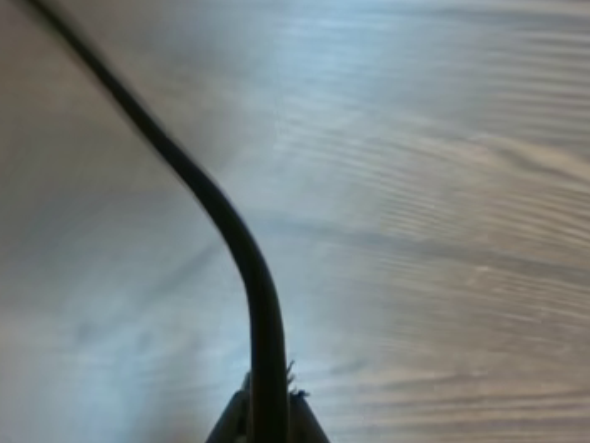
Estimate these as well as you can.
Operator: Let me know the depth of the point at (302, 72). No need to be exact. Spell it out.
Robot: Two hundred ninety-six millimetres.
Operator: The point at (326, 34) vs the point at (542, 378): is the first one nearer the camera? Write 1 for yes and 0 for no.
Robot: 1
Operator: How far away does the point at (89, 400) sit from the point where this was shot? No need to be exact. Spell it out.
Robot: Three hundred forty-five millimetres.
